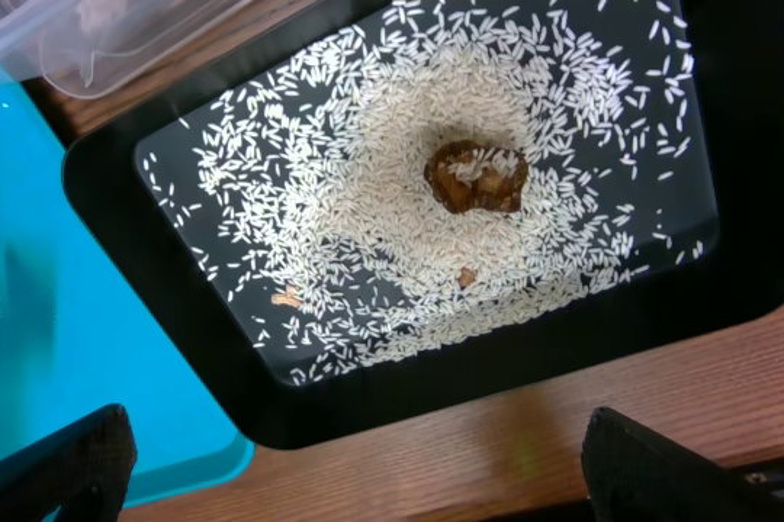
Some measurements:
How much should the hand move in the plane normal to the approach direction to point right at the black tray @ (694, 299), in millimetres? You'd move 160 millimetres to the right and 39 millimetres down.
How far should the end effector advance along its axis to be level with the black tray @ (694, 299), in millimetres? Looks like 123 millimetres.
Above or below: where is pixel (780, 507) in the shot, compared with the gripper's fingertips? Pixel (780, 507) appears below the gripper's fingertips in the shot.
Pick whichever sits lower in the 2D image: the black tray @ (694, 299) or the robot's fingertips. In the 2D image, the robot's fingertips appear lower than the black tray @ (694, 299).
